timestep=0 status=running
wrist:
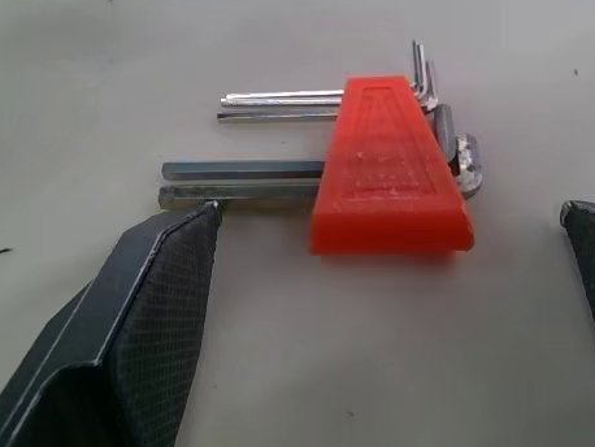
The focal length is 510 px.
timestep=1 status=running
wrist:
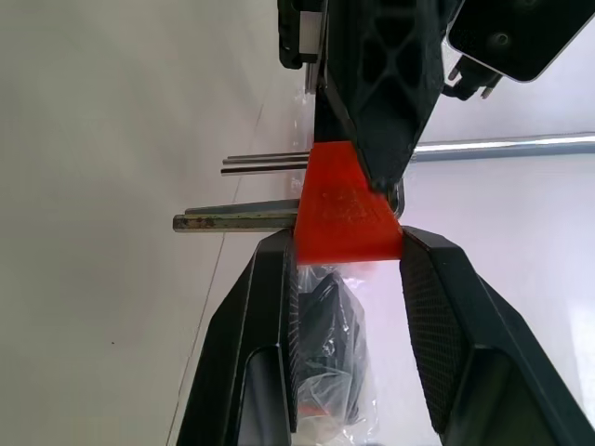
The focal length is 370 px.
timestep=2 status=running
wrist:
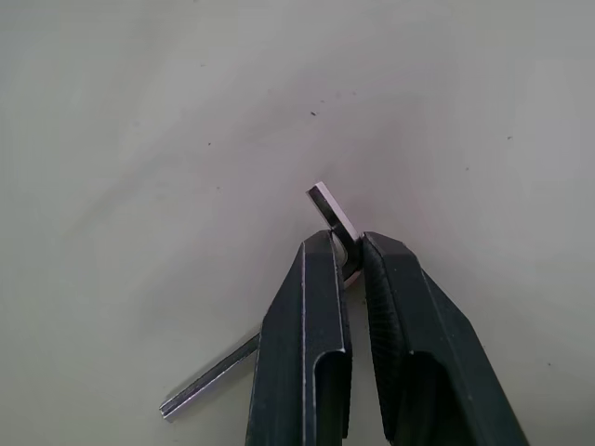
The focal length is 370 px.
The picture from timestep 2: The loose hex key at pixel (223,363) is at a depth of 10 centimeters.
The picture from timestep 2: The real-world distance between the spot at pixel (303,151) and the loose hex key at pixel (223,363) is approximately 7 centimeters.
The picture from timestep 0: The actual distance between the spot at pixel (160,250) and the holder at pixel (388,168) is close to 5 centimeters.
